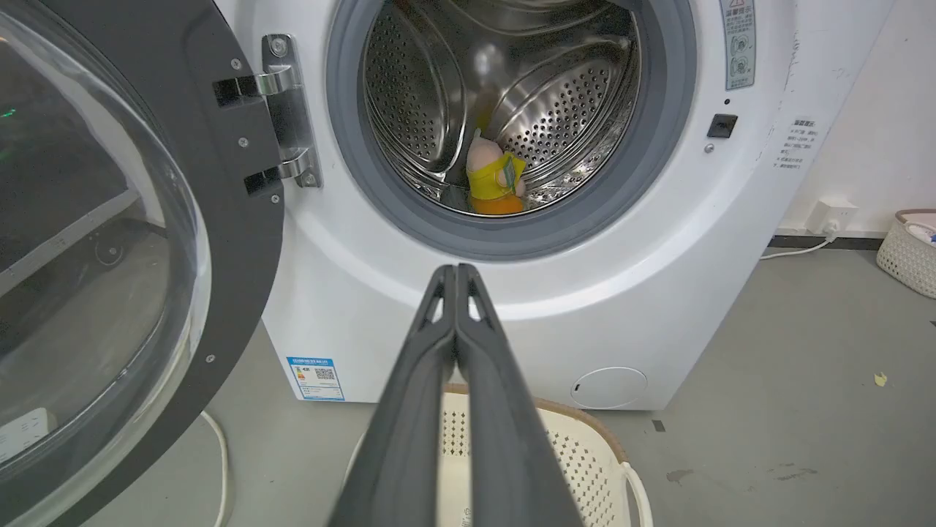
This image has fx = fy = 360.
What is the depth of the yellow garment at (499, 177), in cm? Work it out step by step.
Actual size ≈ 10.4 cm
Edge pixels: (470, 191), (524, 166)
Size in the image = √((524 − 470)² + (191 − 166)²) = 60 px
Distance from the camera = focal length × actual size ÷ size in the image = 360 × 10.4 ÷ 60 = 62.4 cm
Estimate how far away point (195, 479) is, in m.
0.52
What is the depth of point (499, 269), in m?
0.44
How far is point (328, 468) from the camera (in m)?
0.53
